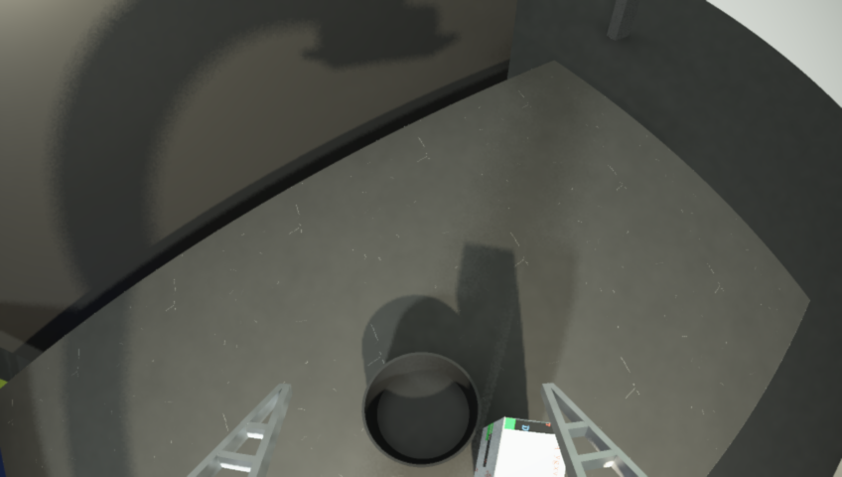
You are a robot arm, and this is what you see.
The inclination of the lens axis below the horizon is 59 degrees.
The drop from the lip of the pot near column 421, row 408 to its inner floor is 2.1in.
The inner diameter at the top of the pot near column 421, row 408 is 4.3in.
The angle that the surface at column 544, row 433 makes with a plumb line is 90 degrees.
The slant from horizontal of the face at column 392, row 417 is 0 degrees.
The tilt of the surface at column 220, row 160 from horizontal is 90 degrees.
